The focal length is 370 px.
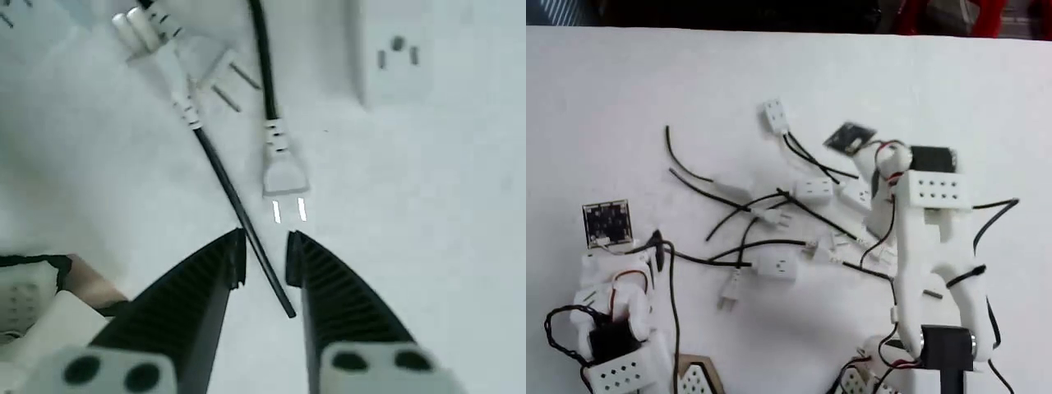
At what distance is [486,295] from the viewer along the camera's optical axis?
206mm

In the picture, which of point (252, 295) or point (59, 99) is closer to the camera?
point (59, 99)

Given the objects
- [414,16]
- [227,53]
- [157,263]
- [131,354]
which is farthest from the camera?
[157,263]

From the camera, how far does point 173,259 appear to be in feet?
0.675

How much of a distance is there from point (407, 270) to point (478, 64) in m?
0.106

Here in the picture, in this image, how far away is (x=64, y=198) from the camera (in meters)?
0.194

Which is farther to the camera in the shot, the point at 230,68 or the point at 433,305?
the point at 433,305

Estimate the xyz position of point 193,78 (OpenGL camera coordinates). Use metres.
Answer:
(-0.035, 0.054, -0.167)

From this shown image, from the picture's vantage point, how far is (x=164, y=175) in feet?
0.610

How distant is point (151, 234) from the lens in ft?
0.656

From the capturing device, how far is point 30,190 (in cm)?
19.3

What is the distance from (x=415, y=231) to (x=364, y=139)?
0.187 feet

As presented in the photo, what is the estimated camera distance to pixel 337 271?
0.110 meters

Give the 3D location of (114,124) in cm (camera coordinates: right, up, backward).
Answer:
(-7.4, 3.5, -17.6)

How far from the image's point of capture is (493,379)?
0.760 feet

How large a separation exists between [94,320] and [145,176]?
0.275 feet

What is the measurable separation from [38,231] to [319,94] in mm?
166

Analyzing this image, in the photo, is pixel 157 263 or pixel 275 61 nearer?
pixel 275 61

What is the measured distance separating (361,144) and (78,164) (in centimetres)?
13.9

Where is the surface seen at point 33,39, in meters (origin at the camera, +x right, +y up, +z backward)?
(-0.105, 0.070, -0.163)

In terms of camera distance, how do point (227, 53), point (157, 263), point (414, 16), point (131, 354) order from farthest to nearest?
1. point (157, 263)
2. point (227, 53)
3. point (414, 16)
4. point (131, 354)

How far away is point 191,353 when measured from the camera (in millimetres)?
81

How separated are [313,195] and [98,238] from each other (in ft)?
0.392
